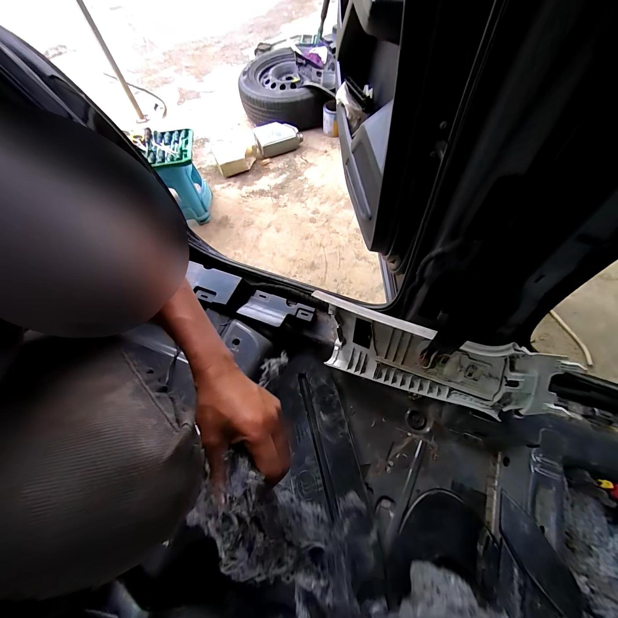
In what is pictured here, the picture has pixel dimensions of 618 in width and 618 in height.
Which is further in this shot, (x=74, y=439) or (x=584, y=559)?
(x=584, y=559)

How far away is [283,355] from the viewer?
41.9 cm

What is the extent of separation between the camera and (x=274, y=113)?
1.754m

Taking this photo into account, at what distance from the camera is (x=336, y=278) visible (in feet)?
4.418

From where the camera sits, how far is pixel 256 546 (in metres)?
0.222

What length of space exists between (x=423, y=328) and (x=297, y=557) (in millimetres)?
427

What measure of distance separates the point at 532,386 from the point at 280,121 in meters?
2.036

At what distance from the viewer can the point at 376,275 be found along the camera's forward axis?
131.8 cm

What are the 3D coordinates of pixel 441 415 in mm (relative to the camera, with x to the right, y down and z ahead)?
(335, 269, 669)

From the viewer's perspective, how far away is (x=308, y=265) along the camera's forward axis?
4.632 feet

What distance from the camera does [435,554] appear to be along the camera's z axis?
54.9 centimetres

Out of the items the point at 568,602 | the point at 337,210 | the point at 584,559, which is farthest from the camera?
the point at 337,210

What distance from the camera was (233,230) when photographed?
1.511m

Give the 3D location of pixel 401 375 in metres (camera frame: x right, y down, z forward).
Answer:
(0.226, 0.161, 0.641)

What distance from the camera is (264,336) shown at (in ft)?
2.398

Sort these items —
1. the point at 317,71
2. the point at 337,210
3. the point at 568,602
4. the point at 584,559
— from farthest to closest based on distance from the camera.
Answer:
1. the point at 317,71
2. the point at 337,210
3. the point at 584,559
4. the point at 568,602

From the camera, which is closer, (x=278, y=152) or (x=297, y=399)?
(x=297, y=399)

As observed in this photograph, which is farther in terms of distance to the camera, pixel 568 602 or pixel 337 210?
pixel 337 210

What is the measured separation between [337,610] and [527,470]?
0.498 metres

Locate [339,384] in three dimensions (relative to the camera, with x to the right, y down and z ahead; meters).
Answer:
(0.084, 0.210, 0.735)

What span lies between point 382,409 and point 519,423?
0.998ft

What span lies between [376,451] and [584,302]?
4.020 ft

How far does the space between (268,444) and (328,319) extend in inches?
20.71
